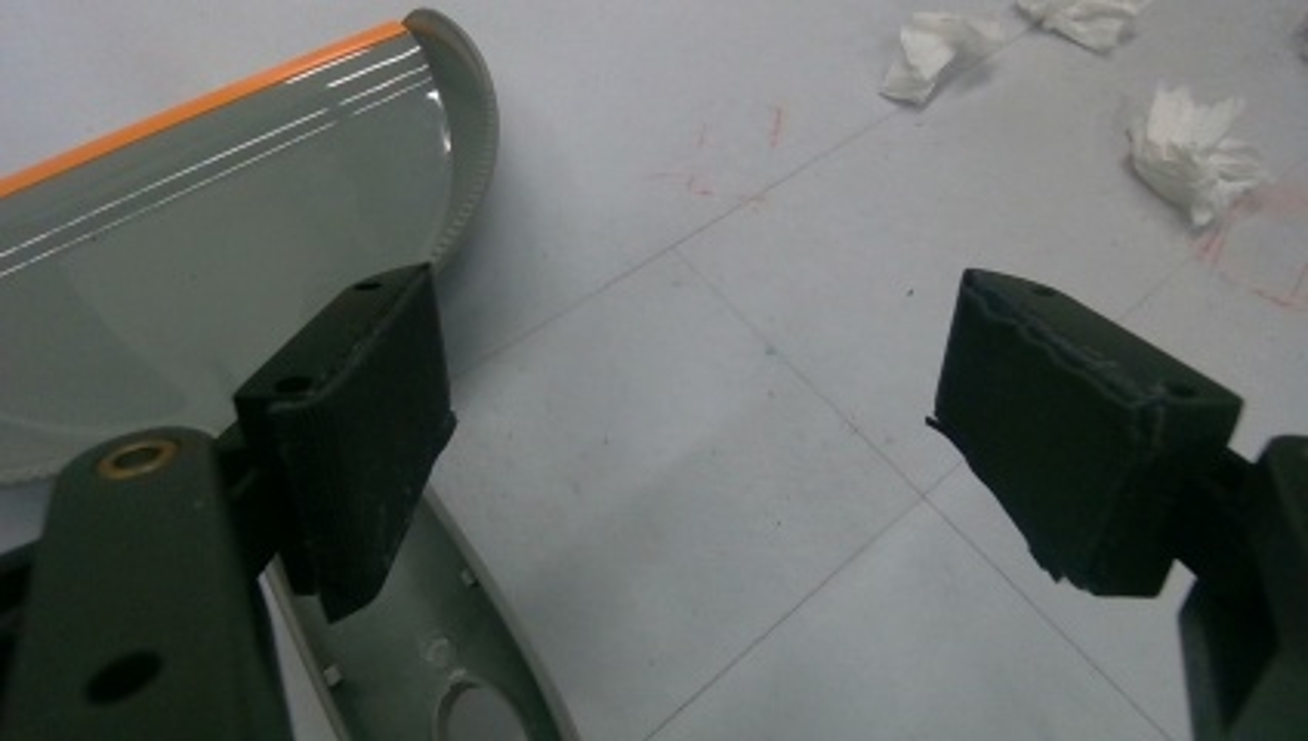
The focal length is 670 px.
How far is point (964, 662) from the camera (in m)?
0.134
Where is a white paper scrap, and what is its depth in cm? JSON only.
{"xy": [1201, 168], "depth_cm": 18.6}
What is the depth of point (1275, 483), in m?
0.064
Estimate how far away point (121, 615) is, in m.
0.052
